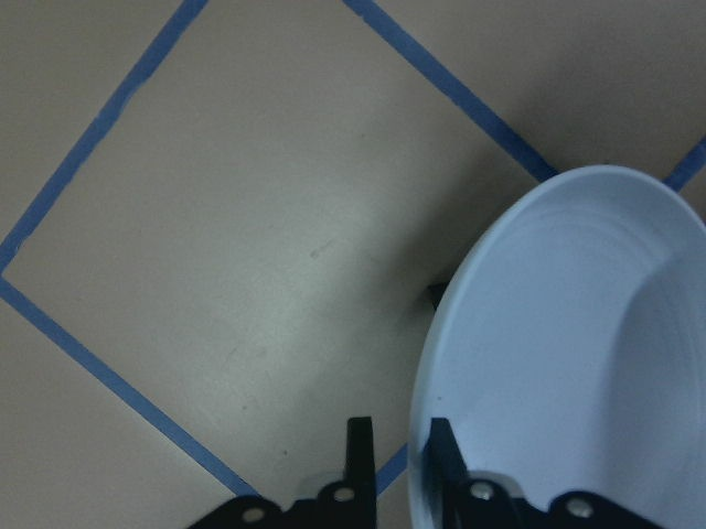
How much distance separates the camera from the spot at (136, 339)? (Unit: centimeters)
approximately 27.9 centimeters
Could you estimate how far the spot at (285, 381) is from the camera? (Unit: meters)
approximately 0.277 meters
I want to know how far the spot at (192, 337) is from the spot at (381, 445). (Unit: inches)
approximately 4.6 inches
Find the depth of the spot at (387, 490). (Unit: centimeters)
approximately 28.2 centimeters
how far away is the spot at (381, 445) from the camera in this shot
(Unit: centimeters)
approximately 27.9 centimeters
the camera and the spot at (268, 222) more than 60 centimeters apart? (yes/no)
no
